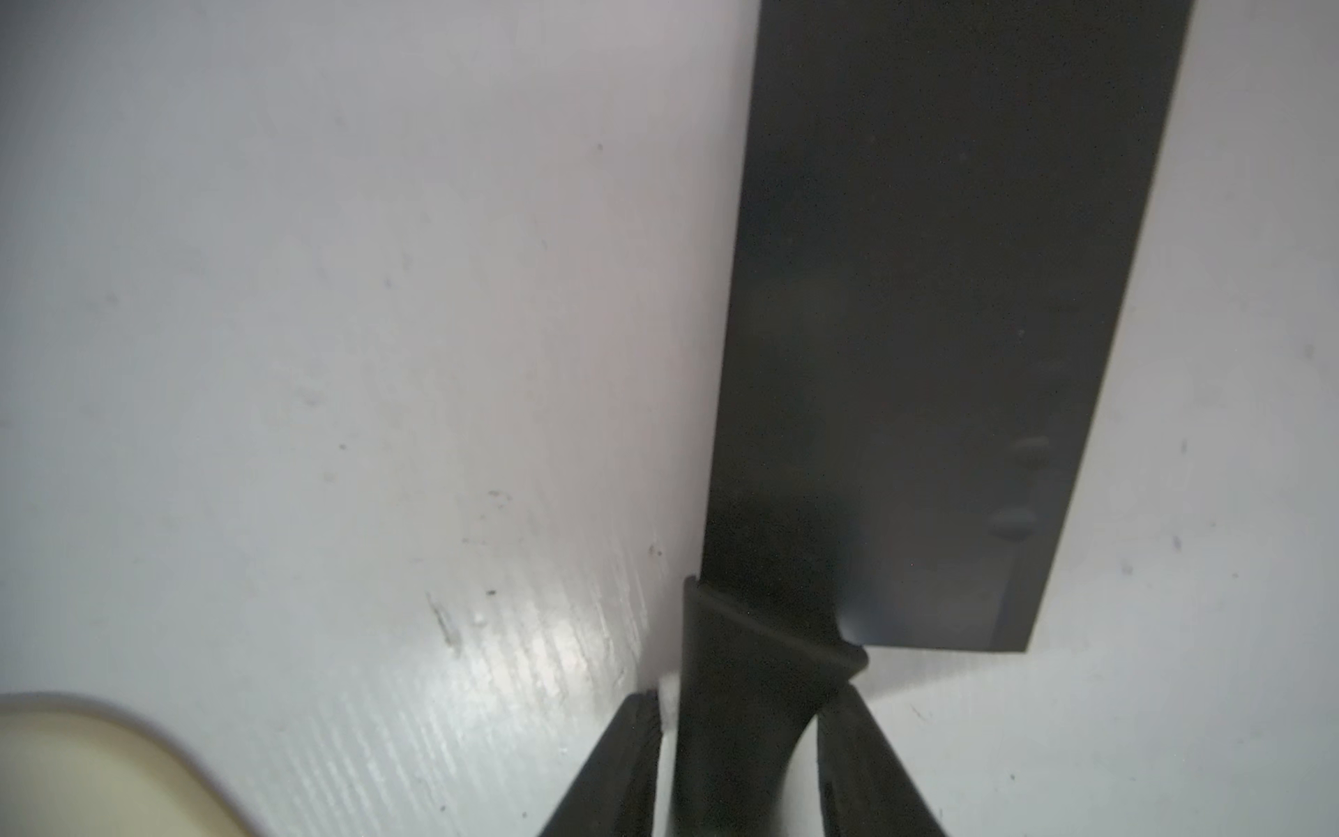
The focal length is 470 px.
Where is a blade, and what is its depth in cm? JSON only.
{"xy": [955, 129], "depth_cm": 7.3}
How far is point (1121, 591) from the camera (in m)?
0.093
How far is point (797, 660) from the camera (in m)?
0.079
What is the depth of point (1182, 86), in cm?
7.4
